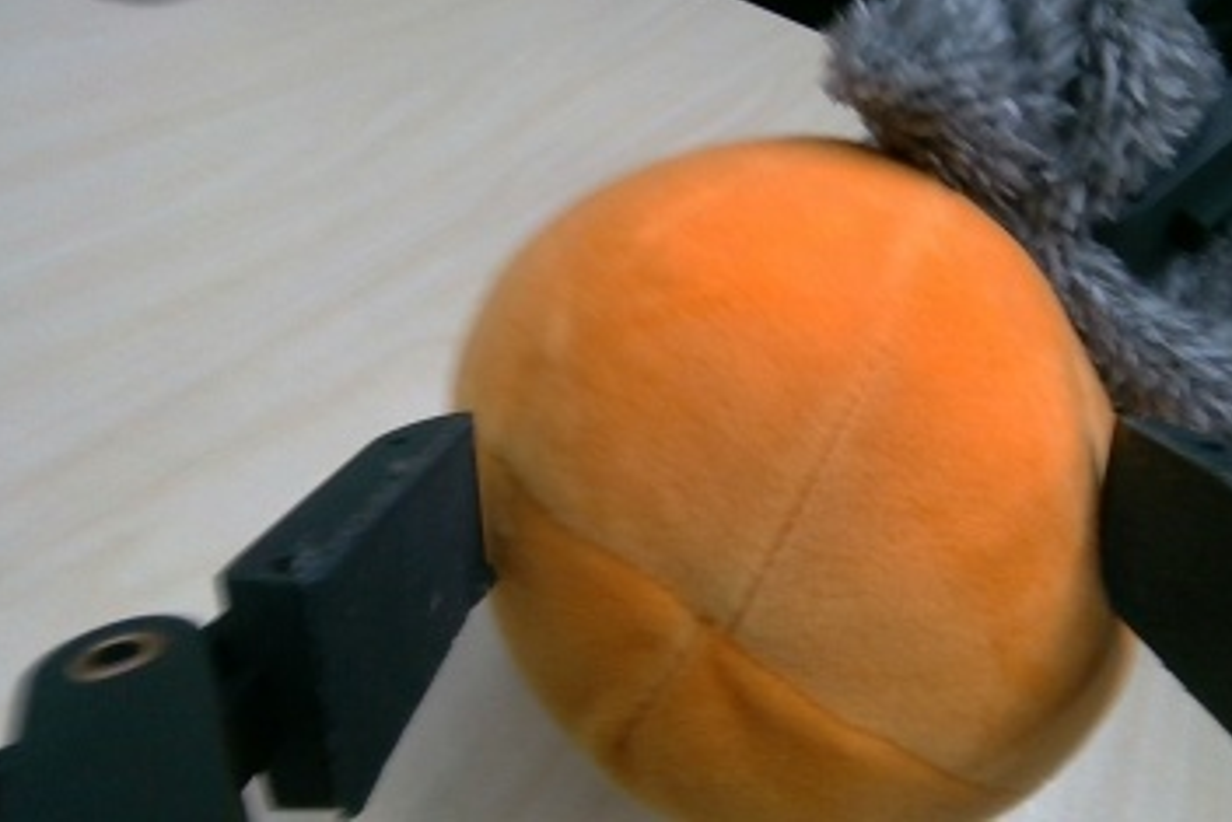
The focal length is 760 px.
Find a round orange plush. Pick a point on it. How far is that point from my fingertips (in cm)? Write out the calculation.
Where the fingertips would meet: at (785, 453), depth ≈ 11.4 cm
Round orange plush: at (778, 390), depth ≈ 9.0 cm
Forward = object depth − fingertip depth = 9.0 − 11.4 = -2.4 cm
Right of the fingertips ≈ -0.3 cm
Down from the fingertips ≈ -0.9 cm
Total distance = √(forward² + right² + down²) = √((-2.4)² + (-0.3)² + (-0.9)²) = 2.6 cm
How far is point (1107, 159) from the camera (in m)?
0.11
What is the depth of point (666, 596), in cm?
8.4
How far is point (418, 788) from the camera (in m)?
0.15
